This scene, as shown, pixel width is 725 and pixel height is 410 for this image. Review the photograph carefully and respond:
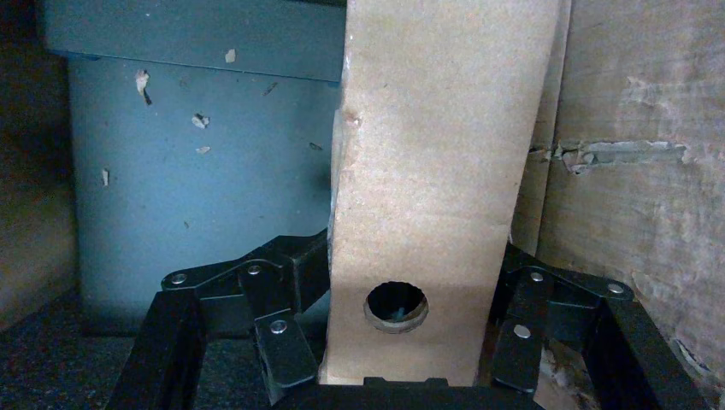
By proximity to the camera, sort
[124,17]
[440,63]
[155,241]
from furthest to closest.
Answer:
[155,241]
[124,17]
[440,63]

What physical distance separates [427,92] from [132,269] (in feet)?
0.74

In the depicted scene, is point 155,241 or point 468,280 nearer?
point 468,280

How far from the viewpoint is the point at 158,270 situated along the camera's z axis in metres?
0.24

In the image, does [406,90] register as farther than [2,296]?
No

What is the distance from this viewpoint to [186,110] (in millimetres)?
217

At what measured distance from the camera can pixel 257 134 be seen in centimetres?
22.5

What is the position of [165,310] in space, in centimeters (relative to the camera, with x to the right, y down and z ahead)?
(-5.0, 2.6, 9.3)

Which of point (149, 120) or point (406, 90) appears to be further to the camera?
point (149, 120)

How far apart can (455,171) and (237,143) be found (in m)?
0.16

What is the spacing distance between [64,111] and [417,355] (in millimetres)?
233

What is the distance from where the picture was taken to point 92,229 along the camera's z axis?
0.23m

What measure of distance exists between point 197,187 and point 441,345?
0.581 ft

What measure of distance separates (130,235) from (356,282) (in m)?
0.18

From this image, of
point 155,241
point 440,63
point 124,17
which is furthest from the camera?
point 155,241

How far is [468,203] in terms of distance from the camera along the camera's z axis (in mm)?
111

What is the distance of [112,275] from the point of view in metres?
0.24

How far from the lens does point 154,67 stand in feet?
0.68

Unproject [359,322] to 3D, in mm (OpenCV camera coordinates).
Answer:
(-2, 37, 123)

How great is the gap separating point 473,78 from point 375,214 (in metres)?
0.05

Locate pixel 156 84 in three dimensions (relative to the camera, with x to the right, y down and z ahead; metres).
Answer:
(-0.119, -0.071, 0.211)

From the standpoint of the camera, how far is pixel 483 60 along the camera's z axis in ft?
0.33

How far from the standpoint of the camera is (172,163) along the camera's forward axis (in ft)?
0.73
